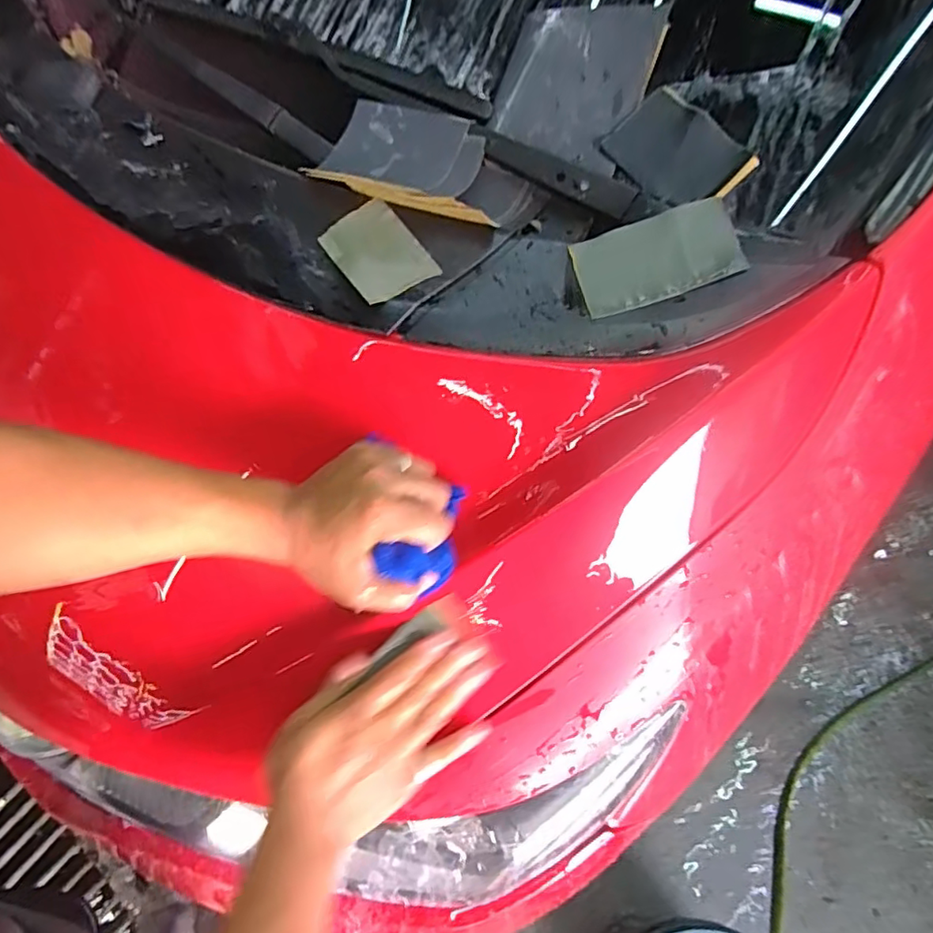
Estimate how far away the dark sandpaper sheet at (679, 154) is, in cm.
48.5
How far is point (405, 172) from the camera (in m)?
0.518
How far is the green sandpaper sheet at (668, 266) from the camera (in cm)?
43.8
